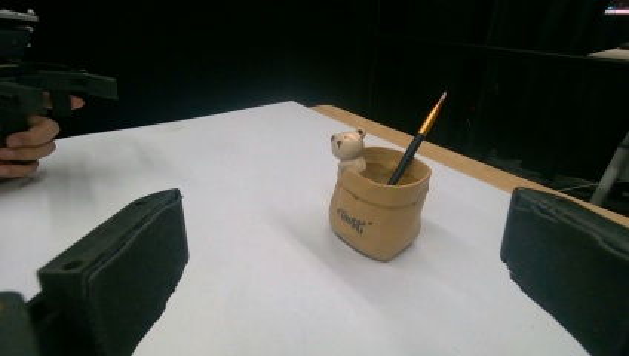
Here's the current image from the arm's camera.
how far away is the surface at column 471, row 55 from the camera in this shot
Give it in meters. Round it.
1.13 m
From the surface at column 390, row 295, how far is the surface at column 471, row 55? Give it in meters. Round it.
1.14 m
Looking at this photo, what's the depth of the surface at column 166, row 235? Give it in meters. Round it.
0.08 m
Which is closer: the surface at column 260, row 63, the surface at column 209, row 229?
The surface at column 209, row 229
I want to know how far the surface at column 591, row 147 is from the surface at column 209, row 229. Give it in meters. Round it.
2.11 m
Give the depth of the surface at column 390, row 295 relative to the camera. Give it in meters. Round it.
0.25 m
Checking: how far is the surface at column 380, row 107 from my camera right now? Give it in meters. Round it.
1.67 m
